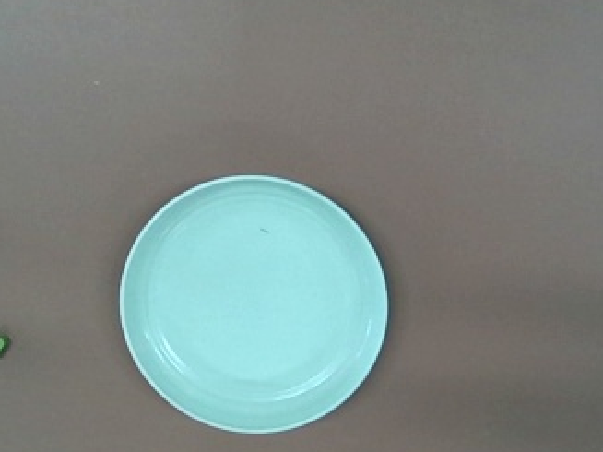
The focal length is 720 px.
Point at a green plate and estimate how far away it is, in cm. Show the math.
Position in the image: (253, 303)
Opposite edges: (120, 305), (388, 305)
Size in pixels = 388 - 120 = 268 px
Physical size ≈ 19.9 cm
Depth = focal length × physical size / size in pixels = 720 × 19.9 / 268 = 53.5 cm
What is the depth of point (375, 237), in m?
0.536
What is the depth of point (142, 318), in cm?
54.5
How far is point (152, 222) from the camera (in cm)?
51.5
